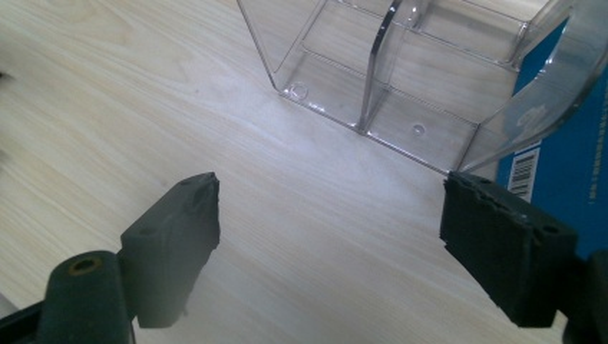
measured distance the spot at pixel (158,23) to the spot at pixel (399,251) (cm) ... 29.6
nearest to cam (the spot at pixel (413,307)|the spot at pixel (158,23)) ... spot at pixel (413,307)
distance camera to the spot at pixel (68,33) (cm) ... 30.8
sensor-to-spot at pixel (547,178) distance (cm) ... 16.2
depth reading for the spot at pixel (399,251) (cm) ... 22.7
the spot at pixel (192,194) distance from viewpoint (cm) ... 8.1
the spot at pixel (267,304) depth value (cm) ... 23.3
